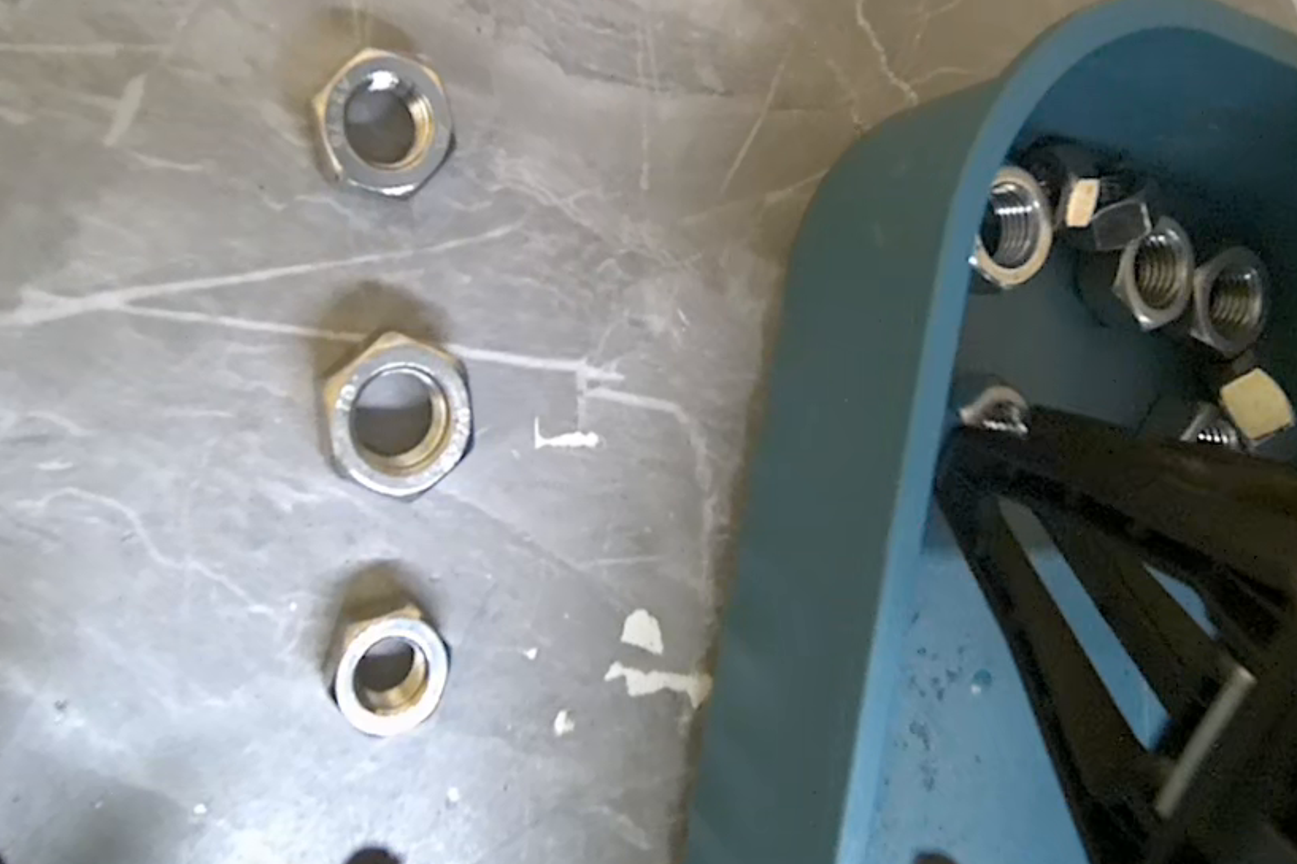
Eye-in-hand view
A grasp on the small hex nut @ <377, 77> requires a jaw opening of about 0.022 metres.
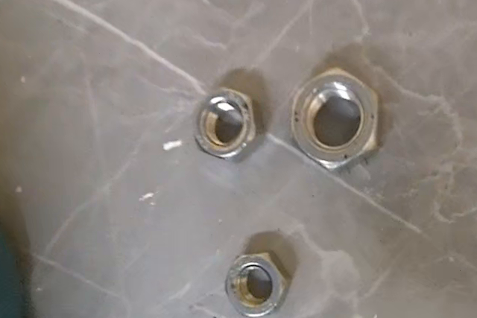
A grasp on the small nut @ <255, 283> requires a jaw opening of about 0.018 metres.
